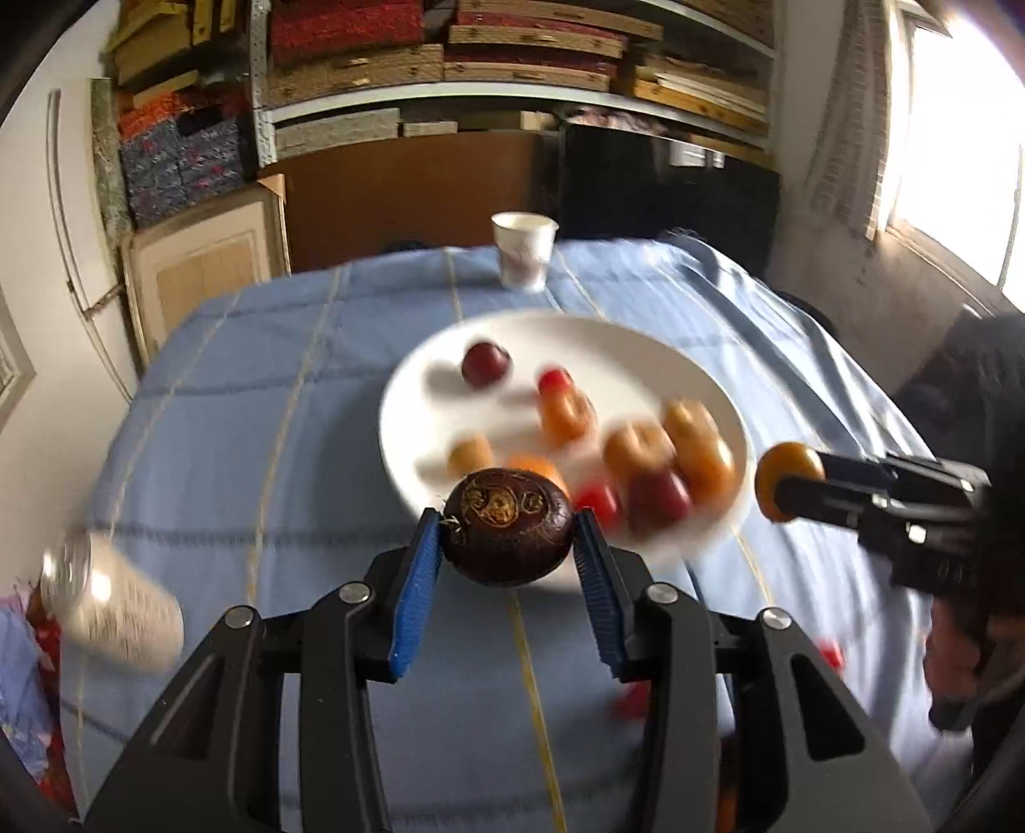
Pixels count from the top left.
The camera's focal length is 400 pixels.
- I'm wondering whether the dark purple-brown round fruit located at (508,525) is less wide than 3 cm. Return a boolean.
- False
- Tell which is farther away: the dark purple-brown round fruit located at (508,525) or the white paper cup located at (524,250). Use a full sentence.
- Between the dark purple-brown round fruit located at (508,525) and the white paper cup located at (524,250), the object deeper in the scene is the white paper cup.
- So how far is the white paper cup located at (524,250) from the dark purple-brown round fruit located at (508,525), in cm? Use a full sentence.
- Going straight from the white paper cup located at (524,250) to the dark purple-brown round fruit located at (508,525) covers 37.6 cm.
